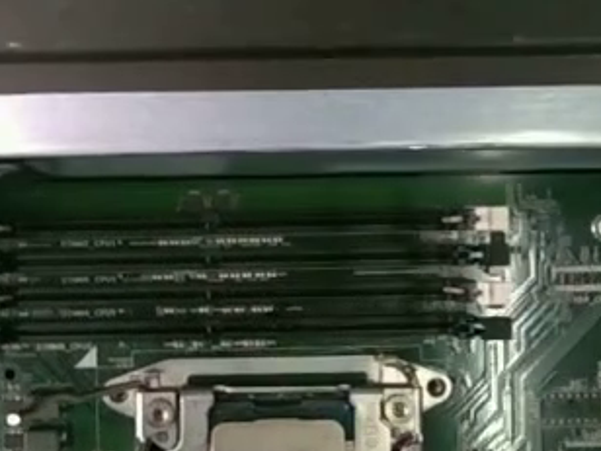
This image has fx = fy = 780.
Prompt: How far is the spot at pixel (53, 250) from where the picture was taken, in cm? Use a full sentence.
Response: The estimated depth of the spot at pixel (53, 250) from the camera is 22.1 cm.

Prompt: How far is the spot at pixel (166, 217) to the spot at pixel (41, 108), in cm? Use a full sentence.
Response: The 3D distance between the spot at pixel (166, 217) and the spot at pixel (41, 108) comes to 14.8 cm.

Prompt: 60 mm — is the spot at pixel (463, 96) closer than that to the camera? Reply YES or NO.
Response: NO

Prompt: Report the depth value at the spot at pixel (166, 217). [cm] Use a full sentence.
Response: From the viewpoint of this photo, the spot at pixel (166, 217) is 22.6 cm away.

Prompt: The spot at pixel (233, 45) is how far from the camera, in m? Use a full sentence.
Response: Relative to the camera, the spot at pixel (233, 45) sits at a depth of 0.080 m.

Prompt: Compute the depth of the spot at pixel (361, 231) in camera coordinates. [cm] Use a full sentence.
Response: The camera is separated from the spot at pixel (361, 231) by 23.2 cm.

